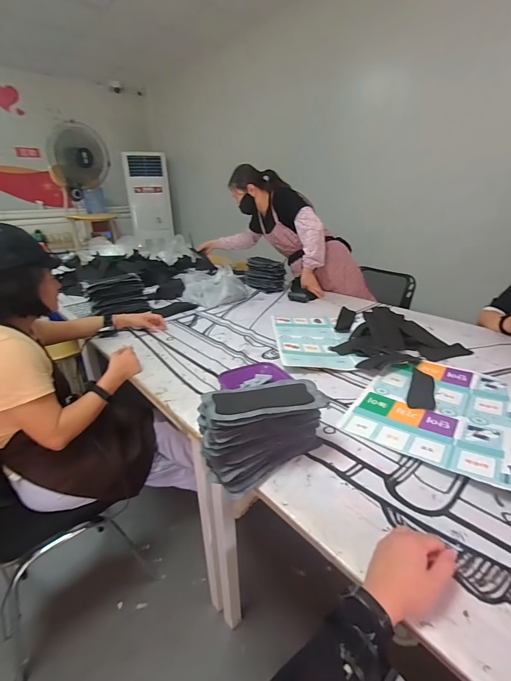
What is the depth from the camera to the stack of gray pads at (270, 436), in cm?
65.9
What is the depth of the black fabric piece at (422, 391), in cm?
87.8
